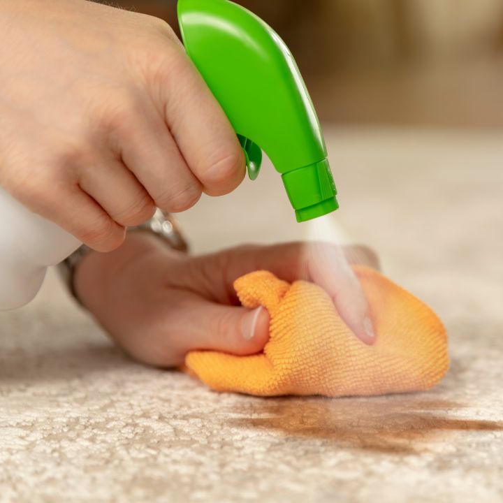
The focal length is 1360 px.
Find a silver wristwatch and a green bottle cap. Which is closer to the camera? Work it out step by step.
Silver wristwatch: at (152, 226), depth ≈ 90.7 cm
Green bottle cap: at (311, 191), depth ≈ 73.9 cm
Compare the depths: 73.9 < 90.7
Closer to the camera: green bottle cap
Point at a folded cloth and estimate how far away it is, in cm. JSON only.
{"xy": [331, 343], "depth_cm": 77.0}
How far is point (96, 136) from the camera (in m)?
0.716
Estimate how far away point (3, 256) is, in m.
0.759
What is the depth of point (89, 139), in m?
0.715
